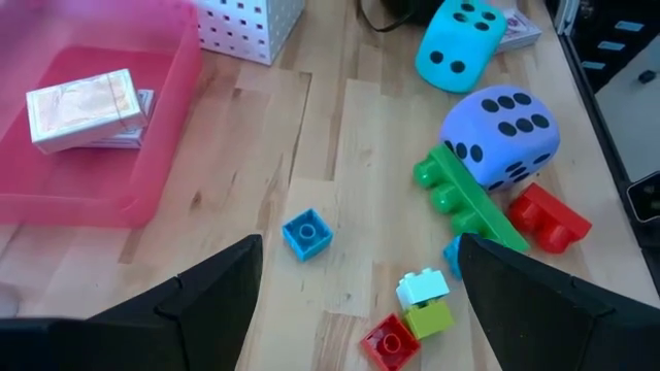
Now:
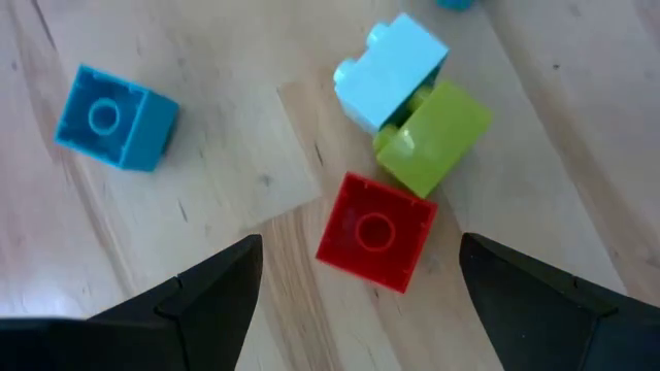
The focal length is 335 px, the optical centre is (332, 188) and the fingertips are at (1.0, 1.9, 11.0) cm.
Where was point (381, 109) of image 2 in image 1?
[416, 297]
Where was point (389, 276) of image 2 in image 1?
[389, 365]
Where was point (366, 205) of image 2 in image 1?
[393, 330]
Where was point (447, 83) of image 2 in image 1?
[443, 303]
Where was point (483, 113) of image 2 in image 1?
[452, 321]
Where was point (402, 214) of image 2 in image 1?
[406, 342]
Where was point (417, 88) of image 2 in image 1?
[432, 297]
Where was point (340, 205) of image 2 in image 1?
[383, 324]
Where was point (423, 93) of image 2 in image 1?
[434, 301]
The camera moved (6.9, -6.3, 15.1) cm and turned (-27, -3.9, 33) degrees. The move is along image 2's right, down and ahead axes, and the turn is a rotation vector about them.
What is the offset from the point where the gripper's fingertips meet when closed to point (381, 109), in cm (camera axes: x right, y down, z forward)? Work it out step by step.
Same point in image 1: (416, 297)
Lens distortion: small
Without the rotation = (416, 297) rotated by (27, 3.9, -33) degrees = (441, 73)
Disparity in x = 441 - 381 = 60 px
Pixels from centre = 441 - 332 = 109 px
Depth = (focal length · move right - pixels from centre · move ahead) / disparity = (335 · 6.9 - 109 · 15.1) / 60 = (2311.5 - 1645.9) / 60 = 665.6 / 60 = 11.1 cm
Right of the camera = (x - centre x) · depth / focal length = (381 - 332) · 11.1 / 335 = 1.6 cm
Down from the camera = (y - centre y) · depth / focal length = (109 - 188) · 11.1 / 335 = -2.6 cm
From the fingertips = (right, down, depth) - fingertips = (1.6, -2.6, 11.1) - (1.0, 1.9, 11.0) = (0.6, -4.5, 0.1) cm
Between the fingers? no
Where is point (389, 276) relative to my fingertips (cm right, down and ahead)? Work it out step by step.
Same point in image 1: (389, 365)
Lens distortion: small
Without the rotation = (389, 365) rotated by (27, 3.9, -33) degrees = (444, 143)
Disparity in y = 143 - 276 = -133 px
Pixels from centre = 143 - 188 = -45 px
Depth = (focal length · move down - pixels from centre · move ahead) / disparity = (335 · (-6.3) - (-45) · 15.1) / (-133) = (-2110.5 - (-679.5)) / (-133) = -1431 / (-133) = 10.8 cm
Right of the camera = (x - centre x) · depth / focal length = (389 - 332) · 10.8 / 335 = 1.8 cm
Down from the camera = (y - centre y) · depth / focal length = (276 - 188) · 10.8 / 335 = 2.8 cm
From the fingertips = (right, down, depth) - fingertips = (1.8, 2.8, 10.8) - (1.0, 1.9, 11.0) = (0.8, 0.9, -0.2) cm
Between the fingers? yes
